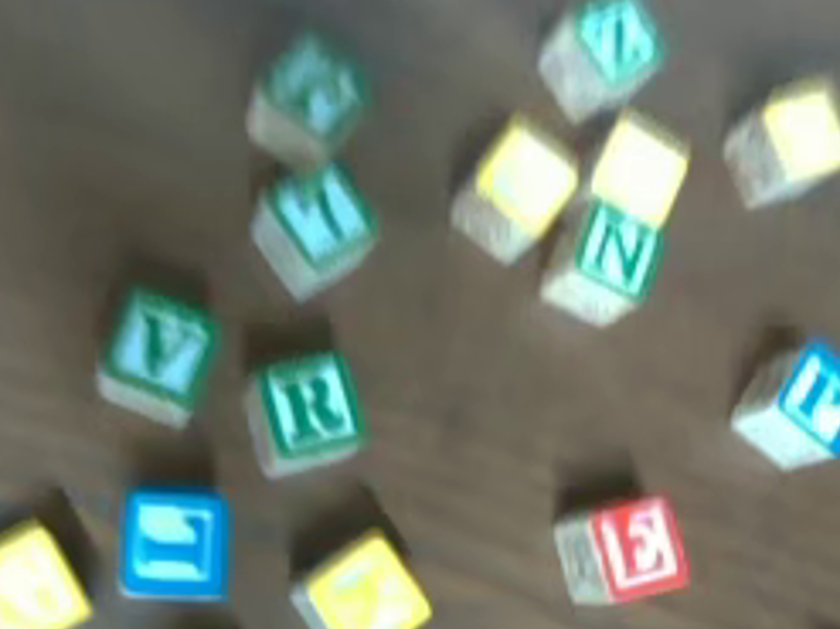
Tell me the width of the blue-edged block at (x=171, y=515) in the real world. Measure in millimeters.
31 millimeters
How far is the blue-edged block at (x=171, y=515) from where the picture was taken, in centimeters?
33.6 centimeters
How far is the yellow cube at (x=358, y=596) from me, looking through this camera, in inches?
13.5 inches
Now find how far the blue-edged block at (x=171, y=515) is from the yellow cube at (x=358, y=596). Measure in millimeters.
63 millimeters
